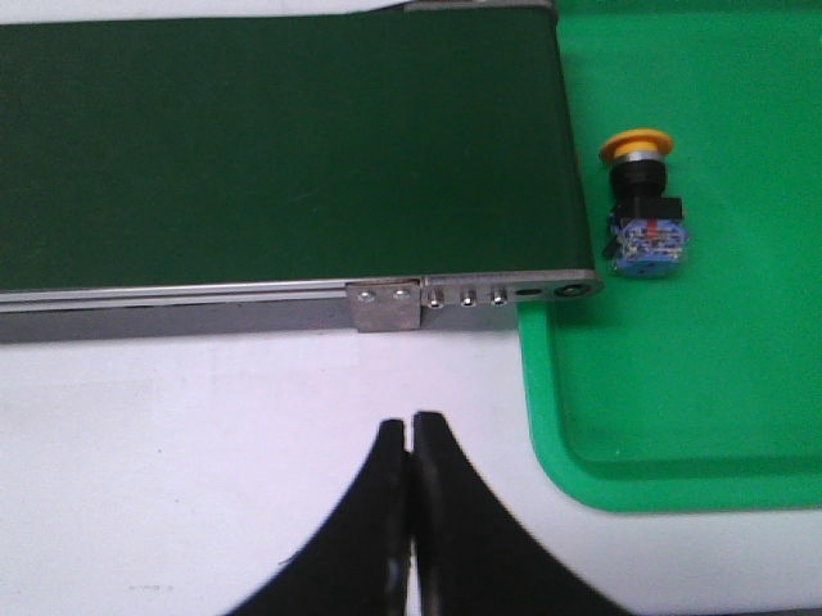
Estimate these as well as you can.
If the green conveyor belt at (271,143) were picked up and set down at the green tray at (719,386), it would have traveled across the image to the right.
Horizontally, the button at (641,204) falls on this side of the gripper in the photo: right
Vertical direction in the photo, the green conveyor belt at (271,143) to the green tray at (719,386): down.
